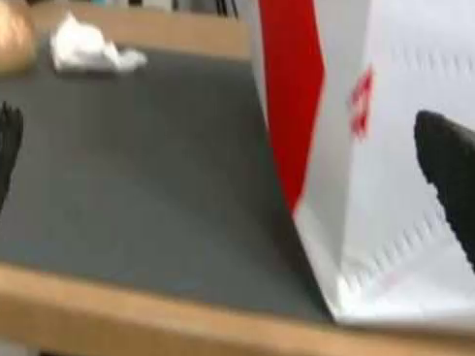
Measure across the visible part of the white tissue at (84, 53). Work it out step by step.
Physical span ≈ 8.1 cm
Opposite edges: (53, 36), (120, 72)
Span in pixels = √((120 − 53)² + (72 − 36)²) = 76 px
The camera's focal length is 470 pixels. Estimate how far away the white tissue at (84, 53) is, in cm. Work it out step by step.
Distance = focal length × physical span / span in pixels = 470 × 8.1 / 76 = 50.1 cm
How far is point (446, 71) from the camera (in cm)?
19.0
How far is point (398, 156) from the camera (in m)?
0.199
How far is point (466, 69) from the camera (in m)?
0.189
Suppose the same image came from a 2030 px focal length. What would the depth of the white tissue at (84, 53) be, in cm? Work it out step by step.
Distance = focal length × physical span / span in pixels = 2030 × 8.1 / 76 = 216.4 cm
